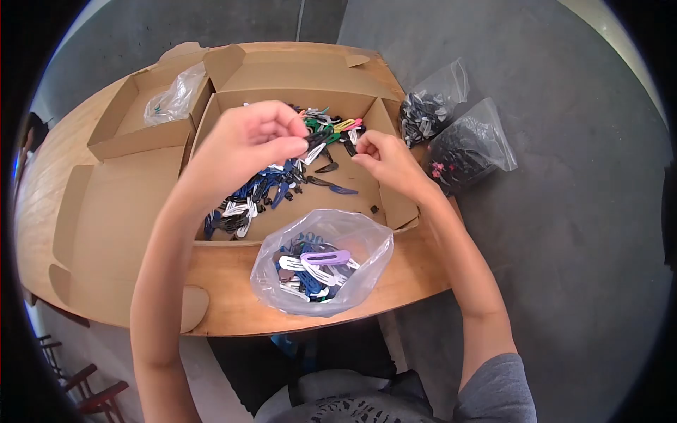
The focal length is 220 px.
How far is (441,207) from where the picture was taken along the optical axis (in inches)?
9.80

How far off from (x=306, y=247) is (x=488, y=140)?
0.32 metres

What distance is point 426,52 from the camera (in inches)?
17.08

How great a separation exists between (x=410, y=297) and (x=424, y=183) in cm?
18.8

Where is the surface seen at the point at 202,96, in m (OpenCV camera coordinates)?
(-0.259, -0.211, 0.281)

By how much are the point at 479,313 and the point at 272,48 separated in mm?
821

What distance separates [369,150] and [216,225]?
0.26 metres

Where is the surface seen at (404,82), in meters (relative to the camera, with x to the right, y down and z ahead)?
(0.173, -0.406, 0.562)

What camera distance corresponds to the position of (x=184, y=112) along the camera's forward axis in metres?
0.28

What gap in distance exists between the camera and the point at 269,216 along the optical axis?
0.32 metres

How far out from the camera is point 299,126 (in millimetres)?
176

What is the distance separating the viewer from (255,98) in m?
0.34

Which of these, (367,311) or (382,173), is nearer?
(382,173)

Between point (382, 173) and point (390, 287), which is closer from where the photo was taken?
point (382, 173)

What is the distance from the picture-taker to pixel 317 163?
37.7 centimetres

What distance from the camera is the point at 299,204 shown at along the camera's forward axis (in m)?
0.34

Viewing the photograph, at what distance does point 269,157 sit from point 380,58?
0.72 metres

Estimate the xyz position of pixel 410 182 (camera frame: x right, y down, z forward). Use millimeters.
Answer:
(76, -39, 253)

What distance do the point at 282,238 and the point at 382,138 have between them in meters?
0.18

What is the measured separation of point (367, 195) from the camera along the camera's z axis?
1.225ft
